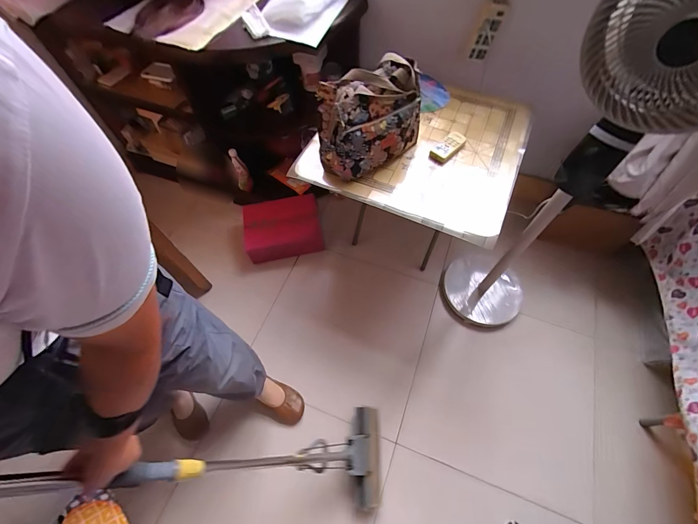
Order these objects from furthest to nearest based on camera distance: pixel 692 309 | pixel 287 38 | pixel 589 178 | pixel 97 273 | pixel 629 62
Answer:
pixel 692 309, pixel 287 38, pixel 589 178, pixel 629 62, pixel 97 273

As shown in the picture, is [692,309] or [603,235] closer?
[692,309]

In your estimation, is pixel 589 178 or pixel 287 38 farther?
pixel 287 38

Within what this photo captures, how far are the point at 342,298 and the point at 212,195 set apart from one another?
73.6cm

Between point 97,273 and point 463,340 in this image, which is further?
point 463,340

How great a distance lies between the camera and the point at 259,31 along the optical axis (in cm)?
88.4

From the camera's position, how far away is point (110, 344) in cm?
30.2

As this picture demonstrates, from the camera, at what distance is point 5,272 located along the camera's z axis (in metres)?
0.150

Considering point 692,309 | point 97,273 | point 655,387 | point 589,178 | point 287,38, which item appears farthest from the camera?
point 655,387

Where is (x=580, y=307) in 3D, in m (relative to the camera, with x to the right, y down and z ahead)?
(0.939, 0.183, 1.264)

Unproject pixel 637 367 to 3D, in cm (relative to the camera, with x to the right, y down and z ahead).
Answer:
(104.8, 38.1, 113.1)

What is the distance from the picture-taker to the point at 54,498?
1010 mm

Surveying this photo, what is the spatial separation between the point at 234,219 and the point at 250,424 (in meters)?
0.850

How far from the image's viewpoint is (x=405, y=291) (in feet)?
4.095

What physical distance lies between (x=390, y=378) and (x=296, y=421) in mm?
348

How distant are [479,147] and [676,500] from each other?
1.180 metres

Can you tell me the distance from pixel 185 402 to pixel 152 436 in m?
0.123

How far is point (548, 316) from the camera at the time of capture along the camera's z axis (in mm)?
1263

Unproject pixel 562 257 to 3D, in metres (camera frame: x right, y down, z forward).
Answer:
(0.905, -0.017, 1.323)

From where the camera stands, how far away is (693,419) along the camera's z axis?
0.821 m

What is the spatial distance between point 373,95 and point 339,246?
692mm

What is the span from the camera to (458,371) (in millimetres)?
1090

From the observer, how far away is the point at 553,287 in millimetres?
1308
